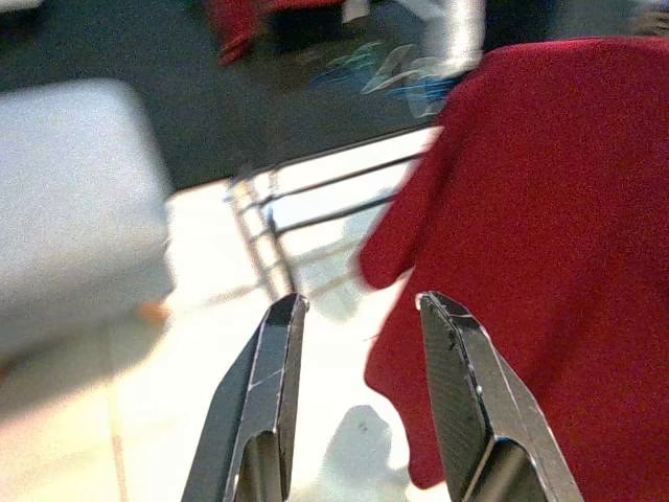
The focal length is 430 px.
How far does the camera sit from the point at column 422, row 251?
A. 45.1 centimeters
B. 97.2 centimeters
A
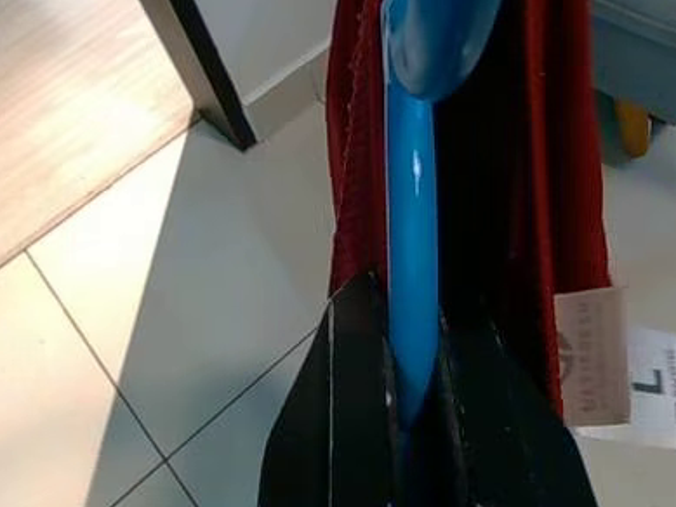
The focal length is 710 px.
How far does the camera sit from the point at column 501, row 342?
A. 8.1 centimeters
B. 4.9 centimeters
A
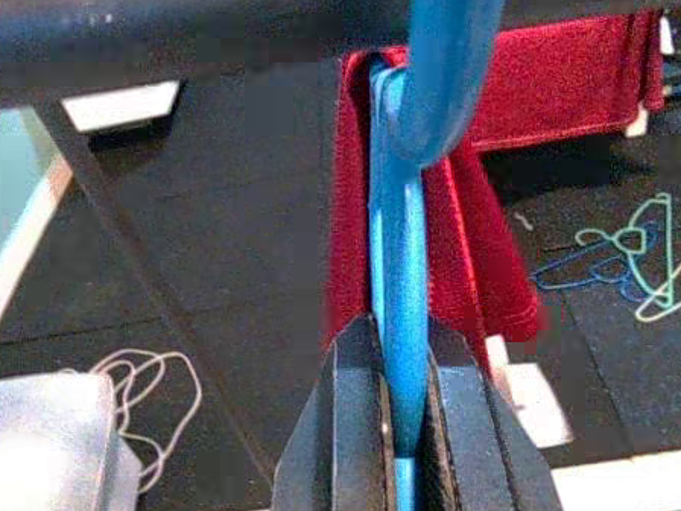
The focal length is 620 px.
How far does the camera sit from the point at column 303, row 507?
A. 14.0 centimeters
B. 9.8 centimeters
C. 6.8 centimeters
C
